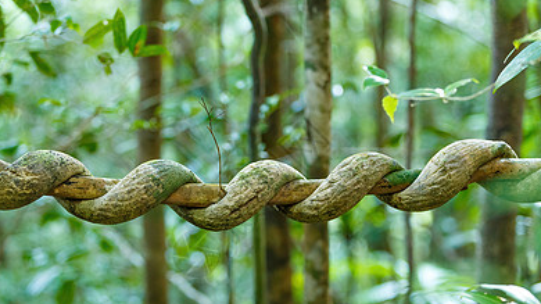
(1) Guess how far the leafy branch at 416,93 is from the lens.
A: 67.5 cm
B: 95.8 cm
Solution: B
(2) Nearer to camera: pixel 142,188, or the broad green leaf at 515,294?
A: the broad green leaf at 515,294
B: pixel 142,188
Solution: B
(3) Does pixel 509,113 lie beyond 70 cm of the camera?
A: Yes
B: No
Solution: A
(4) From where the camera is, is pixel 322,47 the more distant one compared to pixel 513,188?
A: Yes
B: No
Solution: A
